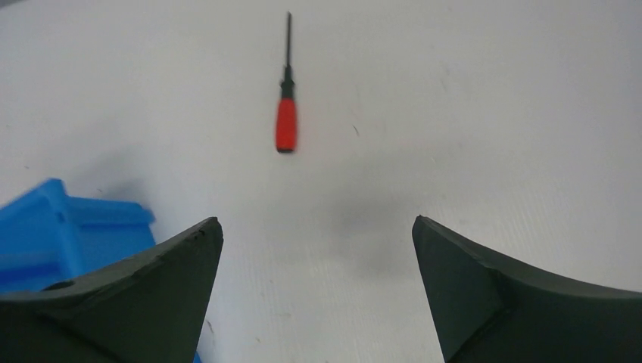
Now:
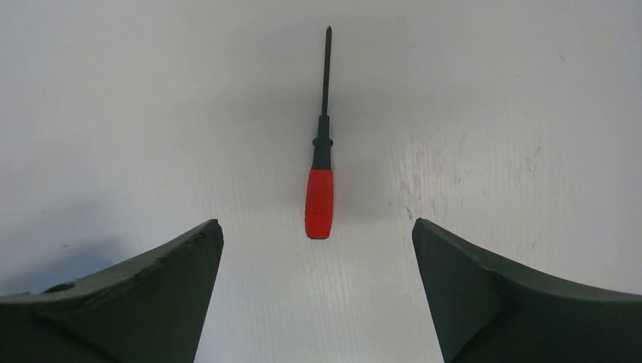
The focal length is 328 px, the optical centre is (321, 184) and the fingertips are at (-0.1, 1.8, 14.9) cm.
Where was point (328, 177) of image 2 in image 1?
[292, 106]
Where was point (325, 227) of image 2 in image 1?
[291, 139]
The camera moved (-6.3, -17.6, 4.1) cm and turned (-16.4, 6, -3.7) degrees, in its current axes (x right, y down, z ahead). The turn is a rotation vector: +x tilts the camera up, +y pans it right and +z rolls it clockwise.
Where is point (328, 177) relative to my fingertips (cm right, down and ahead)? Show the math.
Same point in image 1: (292, 106)
Lens distortion: small
Without the rotation = (292, 106) rotated by (16.4, -6, 3.7) degrees = (260, -9)
Shift in y = -9 - 177 = -186 px
Pixels from centre = -9 - 184 = -193 px
Depth = (focal length × move down - pixels from centre × move ahead) / shift = (328 × (-17.6) - (-193) × 4.1) / (-186) = (-5772.8 - (-791.3)) / (-186) = -4981.5 / (-186) = 26.8 cm
Right of the camera = (x - centre x) × depth / focal length = (328 - 321) × 26.8 / 328 = 0.6 cm
Down from the camera = (y - centre y) × depth / focal length = (177 - 184) × 26.8 / 328 = -0.6 cm
Offset = (right, down, depth) - fingertips = (0.6, -0.6, 26.8) - (-0.1, 1.8, 14.9) = (0.7, -2.4, 11.9) cm
Between the fingers? no
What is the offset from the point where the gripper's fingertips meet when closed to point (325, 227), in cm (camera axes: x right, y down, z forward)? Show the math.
Same point in image 1: (291, 139)
Lens distortion: small
Without the rotation = (291, 139) rotated by (16.4, -6, 3.7) degrees = (258, 32)
Shift in y = 32 - 227 = -195 px
Pixels from centre = 32 - 184 = -152 px
Depth = (focal length × move down - pixels from centre × move ahead) / shift = (328 × (-17.6) - (-152) × 4.1) / (-195) = (-5772.8 - (-623.2)) / (-195) = -5149.6 / (-195) = 26.4 cm
Right of the camera = (x - centre x) × depth / focal length = (325 - 321) × 26.4 / 328 = 0.3 cm
Down from the camera = (y - centre y) × depth / focal length = (227 - 184) × 26.4 / 328 = 3.5 cm
Offset = (right, down, depth) - fingertips = (0.3, 3.5, 26.4) - (-0.1, 1.8, 14.9) = (0.4, 1.7, 11.5) cm
Between the fingers? no
